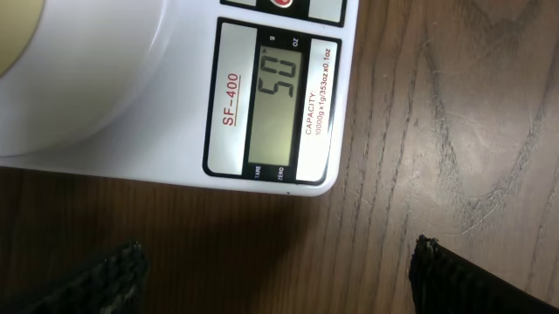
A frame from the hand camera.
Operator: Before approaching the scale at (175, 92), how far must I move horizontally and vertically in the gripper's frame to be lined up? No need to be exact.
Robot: left 4 cm, up 4 cm
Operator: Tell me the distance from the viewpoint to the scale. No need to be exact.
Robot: 12 cm
